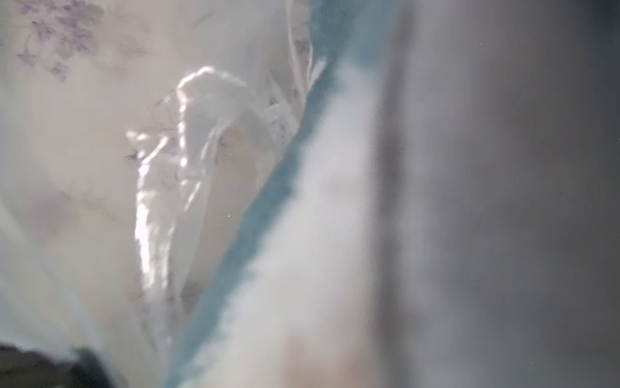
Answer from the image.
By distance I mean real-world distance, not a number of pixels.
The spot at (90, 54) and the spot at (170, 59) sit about 95 mm from each other.
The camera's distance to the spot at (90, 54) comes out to 512 mm.
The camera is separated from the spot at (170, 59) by 551 mm.
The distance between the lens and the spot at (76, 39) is 502 mm.
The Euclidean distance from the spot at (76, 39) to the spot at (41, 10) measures 48 mm.
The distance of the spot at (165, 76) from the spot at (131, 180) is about 129 mm.
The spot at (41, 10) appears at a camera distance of 479 mm.
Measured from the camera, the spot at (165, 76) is 554 mm away.
